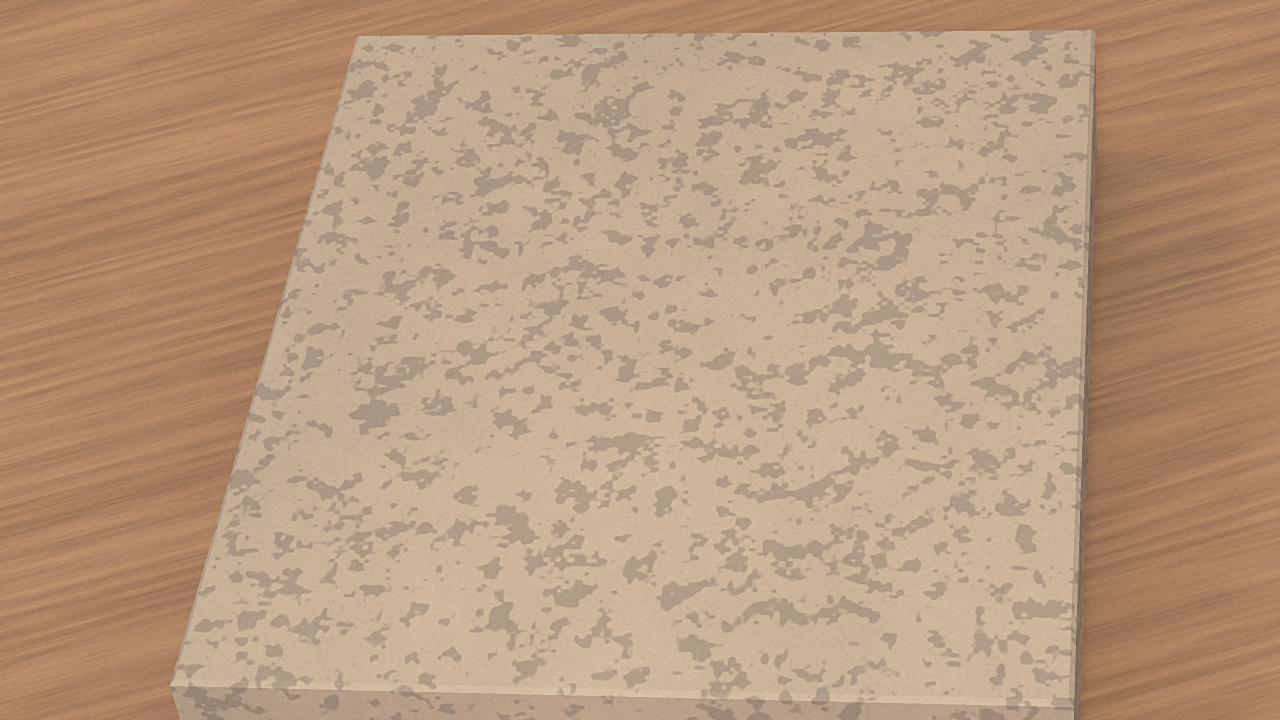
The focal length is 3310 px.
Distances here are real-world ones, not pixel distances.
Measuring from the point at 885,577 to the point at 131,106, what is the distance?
0.229 metres

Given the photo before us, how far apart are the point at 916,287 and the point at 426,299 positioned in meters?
0.086

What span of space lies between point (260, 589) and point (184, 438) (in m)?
0.078

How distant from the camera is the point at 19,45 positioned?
69.7 centimetres

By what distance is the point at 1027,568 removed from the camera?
520mm

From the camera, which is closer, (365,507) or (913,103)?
(365,507)

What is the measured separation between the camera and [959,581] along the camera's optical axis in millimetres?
519

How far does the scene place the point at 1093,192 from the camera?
61.0cm

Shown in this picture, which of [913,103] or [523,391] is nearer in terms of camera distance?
[523,391]

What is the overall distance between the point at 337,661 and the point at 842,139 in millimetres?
145

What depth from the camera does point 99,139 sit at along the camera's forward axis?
67.1cm

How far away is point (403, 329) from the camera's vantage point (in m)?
0.575

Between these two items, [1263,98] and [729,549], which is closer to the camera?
[729,549]

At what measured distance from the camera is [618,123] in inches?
24.02

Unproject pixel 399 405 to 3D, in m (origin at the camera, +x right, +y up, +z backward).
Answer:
(-0.041, -0.008, -0.561)

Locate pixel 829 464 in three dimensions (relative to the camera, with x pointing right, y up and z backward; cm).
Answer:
(3.1, -1.7, -54.1)

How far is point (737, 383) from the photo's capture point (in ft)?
1.827
